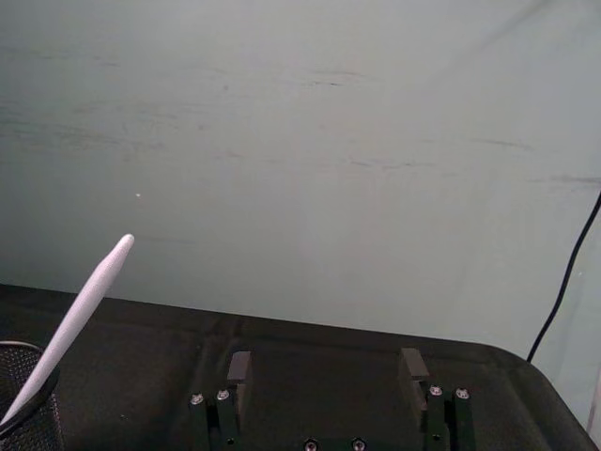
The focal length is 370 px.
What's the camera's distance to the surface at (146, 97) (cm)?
~66.5 centimetres
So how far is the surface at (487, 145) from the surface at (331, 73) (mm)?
~295 millimetres
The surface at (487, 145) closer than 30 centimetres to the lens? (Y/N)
N
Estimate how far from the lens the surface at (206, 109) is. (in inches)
~26.0 inches
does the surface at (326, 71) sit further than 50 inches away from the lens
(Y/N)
N
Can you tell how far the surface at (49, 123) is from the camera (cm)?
~70.2 centimetres
